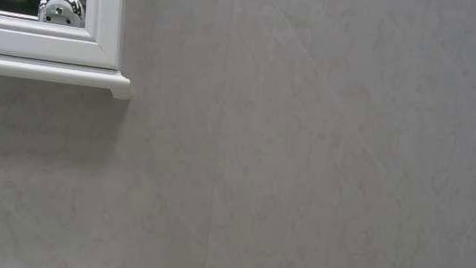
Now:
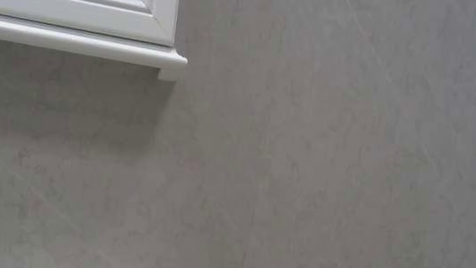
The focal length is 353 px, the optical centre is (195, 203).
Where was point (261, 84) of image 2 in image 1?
[210, 98]
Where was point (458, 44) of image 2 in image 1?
[392, 54]
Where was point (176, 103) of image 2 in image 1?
[132, 119]
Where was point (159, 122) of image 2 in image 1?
[117, 137]
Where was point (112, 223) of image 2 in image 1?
[79, 231]
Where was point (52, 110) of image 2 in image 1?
[18, 129]
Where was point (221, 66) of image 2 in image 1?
[171, 83]
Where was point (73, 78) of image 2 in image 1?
[35, 100]
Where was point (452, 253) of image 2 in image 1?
[405, 248]
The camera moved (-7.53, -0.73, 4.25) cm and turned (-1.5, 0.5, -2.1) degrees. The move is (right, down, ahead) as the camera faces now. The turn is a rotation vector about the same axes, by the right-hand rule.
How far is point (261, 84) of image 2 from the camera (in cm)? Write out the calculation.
In image 1: (210, 98)
Lens distortion: small
Corrected for the turn = (210, 98) rotated by (1.5, -0.5, 2.1) degrees = (211, 88)
Disparity in x = 211 - 261 = -50 px
Pixels from centre = 211 - 195 = 16 px
Depth = (focal length * move right - pixels from centre * move ahead) / disparity = (353 * (-7.53) - 16 * 4.25) / (-50) = (-2658.09 - 68) / (-50) = -2726.09 / (-50) = 54.5 cm
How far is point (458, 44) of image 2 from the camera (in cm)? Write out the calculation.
In image 1: (392, 54)
Lens distortion: small
Corrected for the turn = (392, 54) rotated by (1.5, -0.5, 2.1) degrees = (396, 51)
Disparity in x = 396 - 458 = -62 px
Pixels from centre = 396 - 195 = 201 px
Depth = (focal length * move right - pixels from centre * move ahead) / disparity = (353 * (-7.53) - 201 * 4.25) / (-62) = (-2658.09 - 854.25) / (-62) = -3512.34 / (-62) = 56.7 cm
